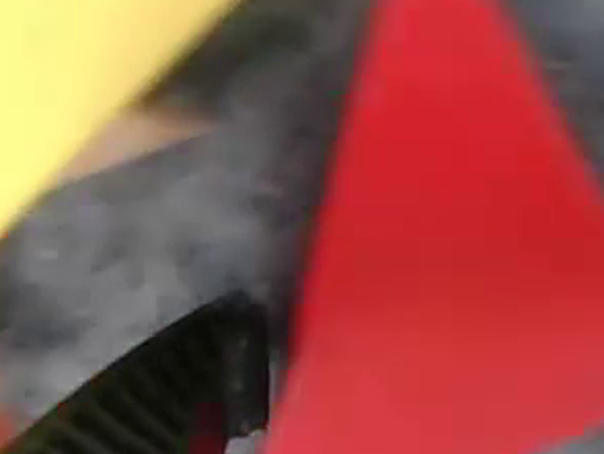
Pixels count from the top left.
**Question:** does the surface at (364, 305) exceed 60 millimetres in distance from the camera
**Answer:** yes

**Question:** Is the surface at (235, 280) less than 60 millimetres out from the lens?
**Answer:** no

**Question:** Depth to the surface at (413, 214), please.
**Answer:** about 106 millimetres

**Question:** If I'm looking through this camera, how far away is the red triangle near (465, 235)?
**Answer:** about 107 millimetres

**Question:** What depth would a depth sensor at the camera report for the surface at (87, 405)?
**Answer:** about 101 millimetres

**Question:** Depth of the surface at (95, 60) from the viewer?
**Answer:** about 94 millimetres

